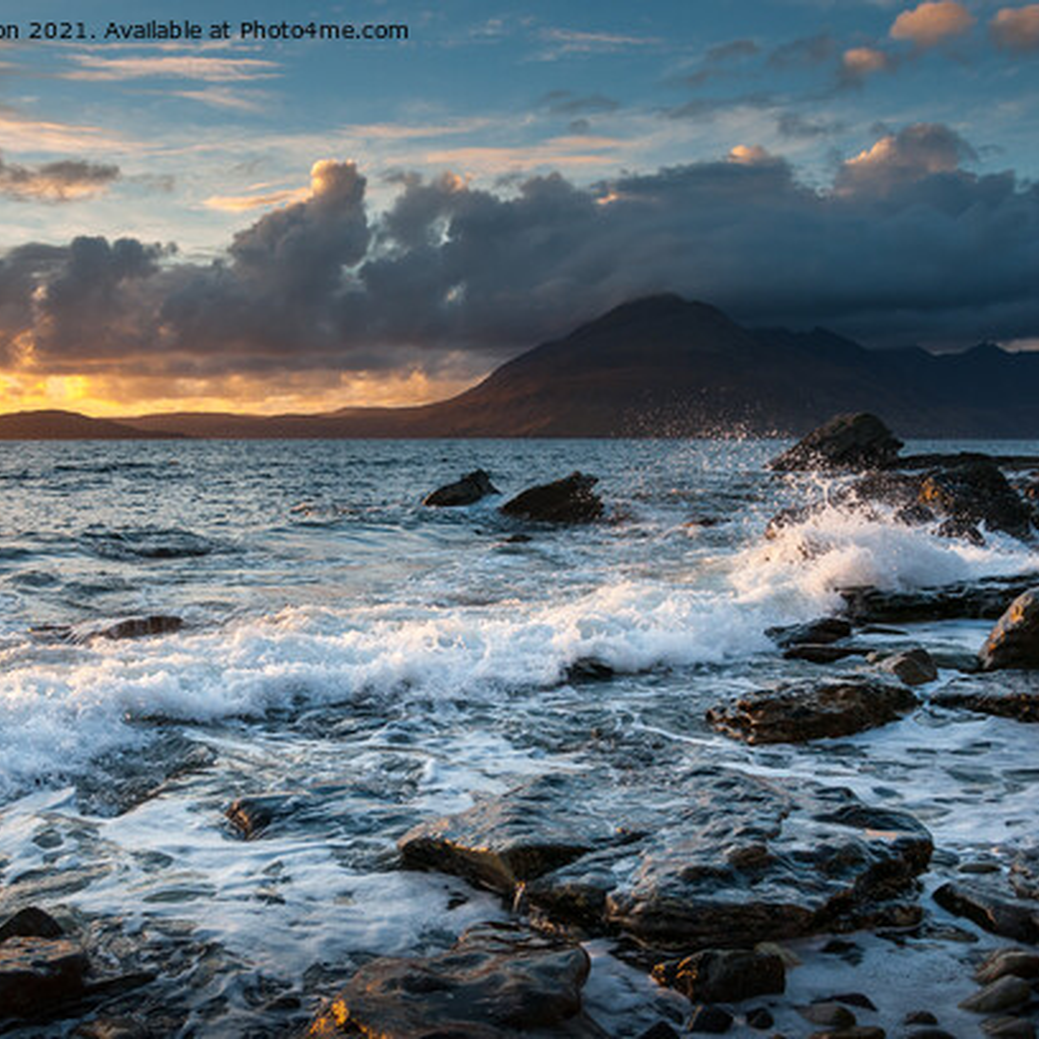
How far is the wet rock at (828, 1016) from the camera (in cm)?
362.9
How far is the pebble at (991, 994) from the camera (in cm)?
368.4
